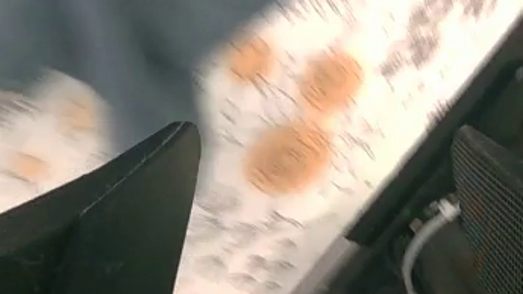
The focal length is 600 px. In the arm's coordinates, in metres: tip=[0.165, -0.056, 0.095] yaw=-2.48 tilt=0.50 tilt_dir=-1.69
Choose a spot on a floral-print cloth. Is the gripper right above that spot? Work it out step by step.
Floral-print cloth: pixel (332, 84)
Where the gripper would land: (240, 2)
Error right in the picture ~ 0.037 m
Error up in the picture ~ -0.042 m
Picture right, in the arm's axes = (cos(yaw), sin(yaw)) = (cos(-2.48), sin(-2.48)) = (-0.789, -0.614)
Picture up, in the arm's axes = (-sin(yaw), cos(yaw)) = (0.614, -0.789)
Move = error right * picture right + error up * picture up = 0.037 * (-0.789, -0.614) + (-0.042) * (0.614, -0.789) = (-0.055, 0.010) m
New position = tip + move = (0.165, -0.056) + (-0.055, 0.010) = (0.110, -0.046) m
Distance to move = sqrt((-0.055)**2 + 0.010**2) = 0.056 m
Lined up (within 0.02 m)? 0.056 >= 0.02, so no
